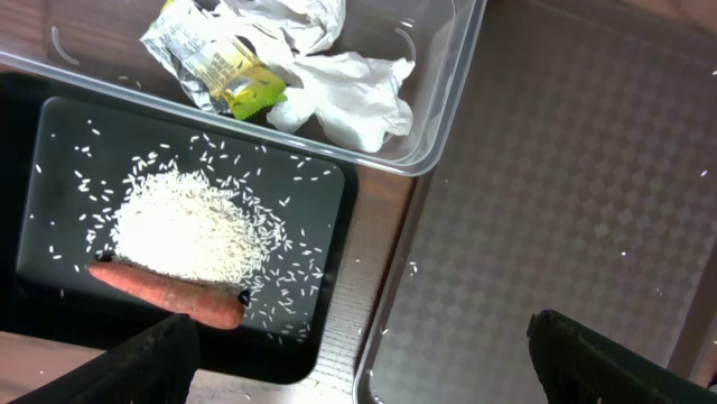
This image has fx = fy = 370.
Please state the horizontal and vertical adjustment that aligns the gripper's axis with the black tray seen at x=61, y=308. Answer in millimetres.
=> left: 253 mm; down: 141 mm
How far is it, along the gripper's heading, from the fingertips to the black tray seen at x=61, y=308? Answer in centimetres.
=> about 16.2 cm
